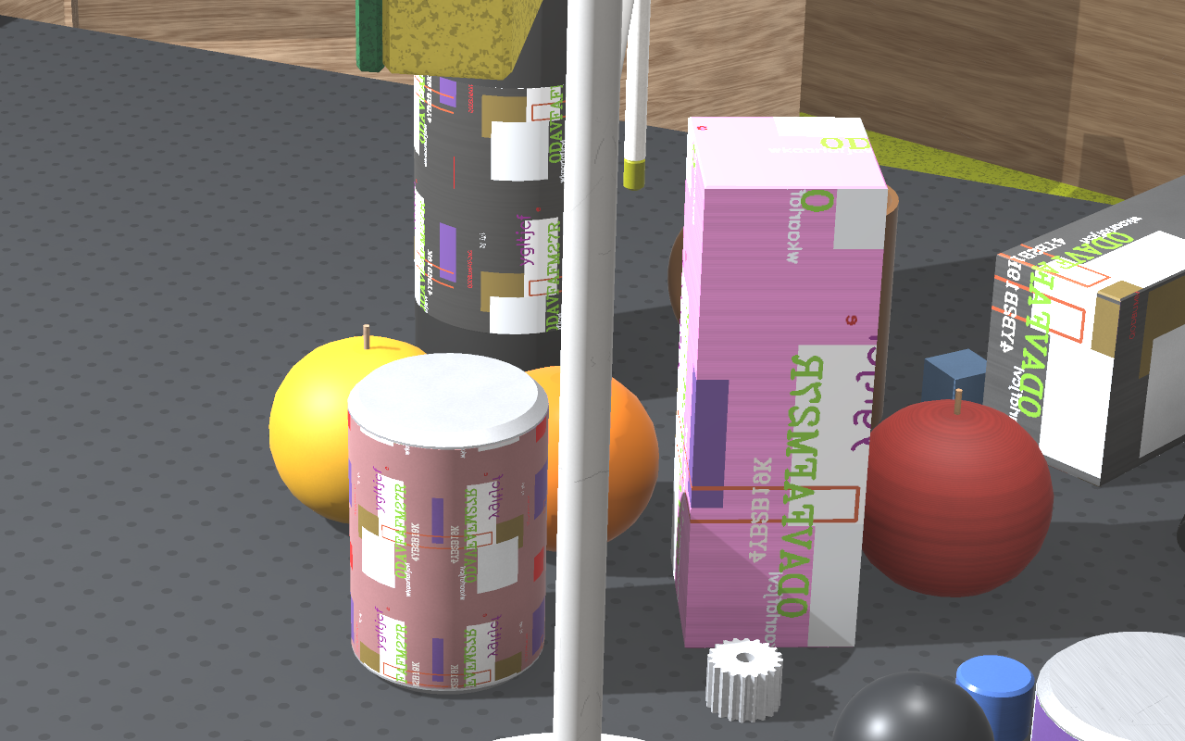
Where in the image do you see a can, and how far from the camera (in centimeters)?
(448,521), 102.5 centimeters

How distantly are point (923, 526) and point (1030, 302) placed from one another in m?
0.165

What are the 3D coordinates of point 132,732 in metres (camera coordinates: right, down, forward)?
(-0.167, 0.132, 1.034)

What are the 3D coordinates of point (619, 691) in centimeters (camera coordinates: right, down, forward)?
(1.0, 12.1, 106.6)

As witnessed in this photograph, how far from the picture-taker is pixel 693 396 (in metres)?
1.055

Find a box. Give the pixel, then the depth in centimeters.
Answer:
(775, 378), 104.6 centimeters

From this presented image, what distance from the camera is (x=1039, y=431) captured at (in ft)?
4.061

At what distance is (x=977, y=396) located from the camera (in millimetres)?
1271

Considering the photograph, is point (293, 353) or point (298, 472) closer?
point (298, 472)

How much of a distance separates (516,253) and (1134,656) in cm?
34.7

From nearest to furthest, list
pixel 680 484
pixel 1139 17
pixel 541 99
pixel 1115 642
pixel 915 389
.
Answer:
pixel 1115 642 < pixel 680 484 < pixel 541 99 < pixel 915 389 < pixel 1139 17

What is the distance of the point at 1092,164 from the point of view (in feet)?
12.712

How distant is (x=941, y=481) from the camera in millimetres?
1093

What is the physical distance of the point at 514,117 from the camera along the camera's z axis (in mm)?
1211

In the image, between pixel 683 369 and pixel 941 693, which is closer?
pixel 941 693

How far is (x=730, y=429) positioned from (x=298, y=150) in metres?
0.566

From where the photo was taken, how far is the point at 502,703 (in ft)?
3.467

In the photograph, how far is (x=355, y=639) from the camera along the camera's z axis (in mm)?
1073
